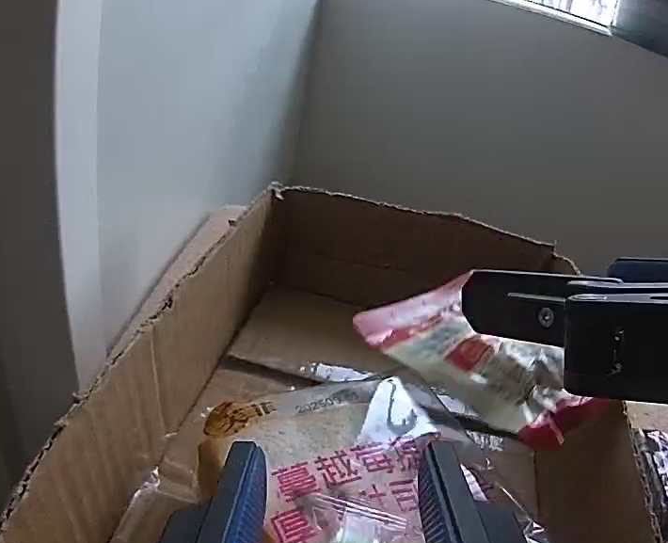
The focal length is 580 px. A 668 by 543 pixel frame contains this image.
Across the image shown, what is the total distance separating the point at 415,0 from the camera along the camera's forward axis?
0.723m

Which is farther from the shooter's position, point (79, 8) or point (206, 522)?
point (79, 8)

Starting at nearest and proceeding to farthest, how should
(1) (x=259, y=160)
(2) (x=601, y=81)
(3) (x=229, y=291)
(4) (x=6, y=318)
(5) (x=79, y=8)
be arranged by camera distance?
(5) (x=79, y=8) < (4) (x=6, y=318) < (3) (x=229, y=291) < (1) (x=259, y=160) < (2) (x=601, y=81)

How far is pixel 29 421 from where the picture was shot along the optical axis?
246 millimetres

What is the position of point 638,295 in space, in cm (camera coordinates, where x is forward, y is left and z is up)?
(10.3, -6.0, -0.4)

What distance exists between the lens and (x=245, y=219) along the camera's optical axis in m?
0.267

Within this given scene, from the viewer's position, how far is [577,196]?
815 mm

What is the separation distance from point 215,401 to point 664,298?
0.619 feet

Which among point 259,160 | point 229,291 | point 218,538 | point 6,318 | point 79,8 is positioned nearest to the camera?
point 218,538

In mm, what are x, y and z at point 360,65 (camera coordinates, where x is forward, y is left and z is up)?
(772, -36, 287)

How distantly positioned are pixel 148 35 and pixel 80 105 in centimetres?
7.8

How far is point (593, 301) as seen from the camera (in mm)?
101

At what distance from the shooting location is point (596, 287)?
0.388 feet

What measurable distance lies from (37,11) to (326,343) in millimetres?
200

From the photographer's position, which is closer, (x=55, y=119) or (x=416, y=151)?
(x=55, y=119)

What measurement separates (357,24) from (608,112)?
0.380m

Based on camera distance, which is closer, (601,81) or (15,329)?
(15,329)

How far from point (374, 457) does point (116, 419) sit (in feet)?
0.265

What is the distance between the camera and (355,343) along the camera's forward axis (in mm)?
292

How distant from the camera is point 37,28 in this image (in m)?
0.155

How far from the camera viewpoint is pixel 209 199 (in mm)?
431

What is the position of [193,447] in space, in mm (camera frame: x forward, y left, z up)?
(215, 55, -68)

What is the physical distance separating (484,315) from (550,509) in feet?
0.339
